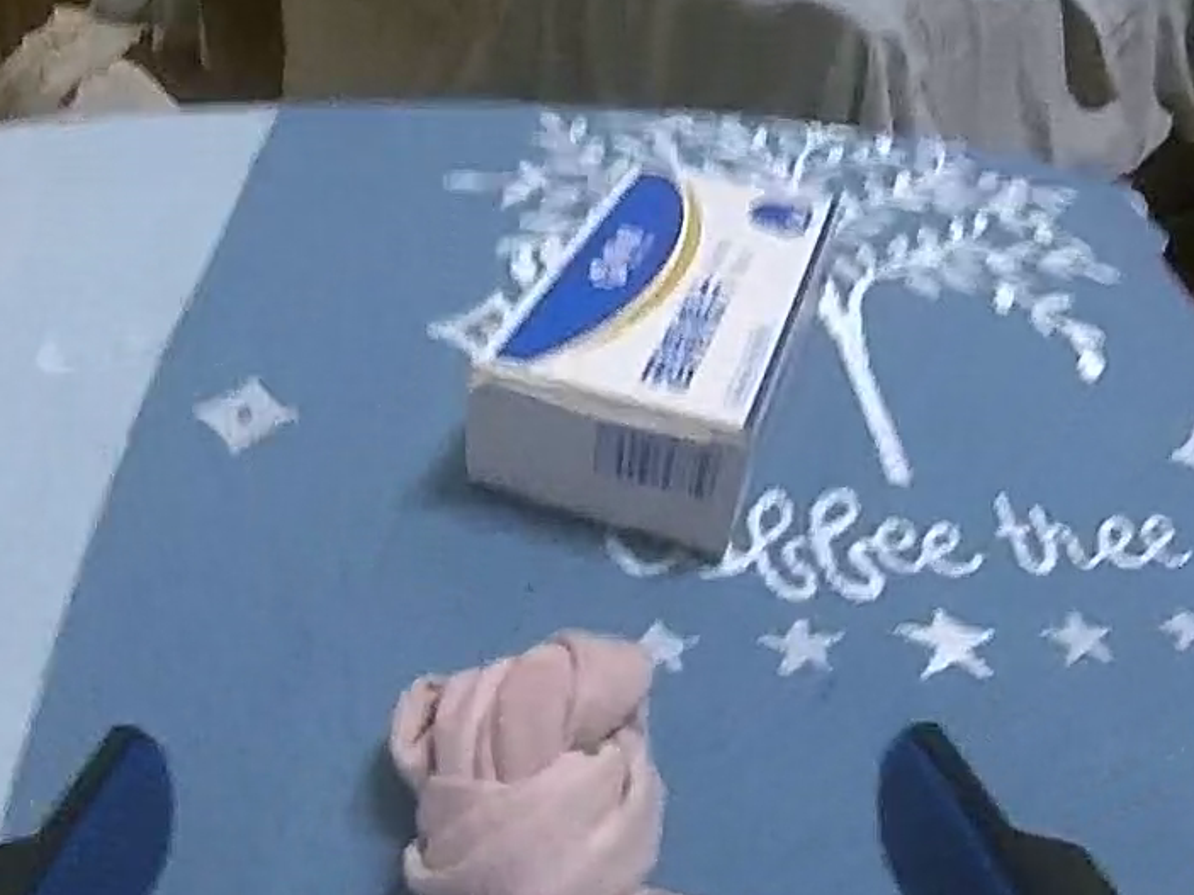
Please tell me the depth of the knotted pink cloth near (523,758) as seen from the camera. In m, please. Its depth is about 0.131 m.
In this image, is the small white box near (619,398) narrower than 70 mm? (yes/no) Yes
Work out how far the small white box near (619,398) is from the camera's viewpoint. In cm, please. Roughly 18.6 cm from the viewpoint.
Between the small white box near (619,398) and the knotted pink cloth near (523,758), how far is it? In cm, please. 7.6 cm or so.
